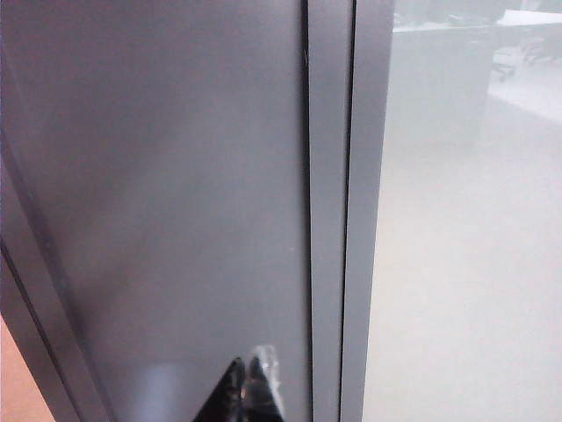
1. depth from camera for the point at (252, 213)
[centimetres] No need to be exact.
33 cm
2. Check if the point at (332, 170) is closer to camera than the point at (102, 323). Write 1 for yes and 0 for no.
1
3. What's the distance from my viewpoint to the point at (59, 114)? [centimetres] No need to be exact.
27 cm
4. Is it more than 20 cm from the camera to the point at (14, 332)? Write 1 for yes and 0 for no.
1
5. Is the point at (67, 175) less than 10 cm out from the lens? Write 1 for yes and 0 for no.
0
